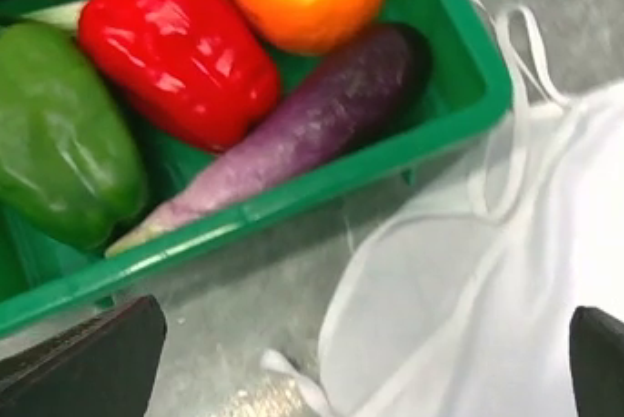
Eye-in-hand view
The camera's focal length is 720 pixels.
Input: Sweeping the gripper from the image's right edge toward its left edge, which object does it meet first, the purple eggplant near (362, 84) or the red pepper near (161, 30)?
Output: the purple eggplant
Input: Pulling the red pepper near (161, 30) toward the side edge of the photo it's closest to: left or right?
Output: left
